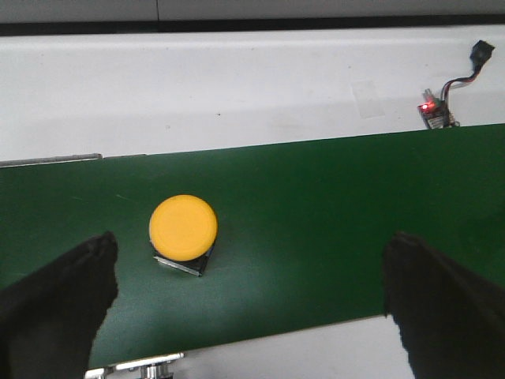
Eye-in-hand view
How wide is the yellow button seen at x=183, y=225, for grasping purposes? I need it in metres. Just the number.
0.042
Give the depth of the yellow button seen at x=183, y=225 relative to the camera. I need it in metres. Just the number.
0.241
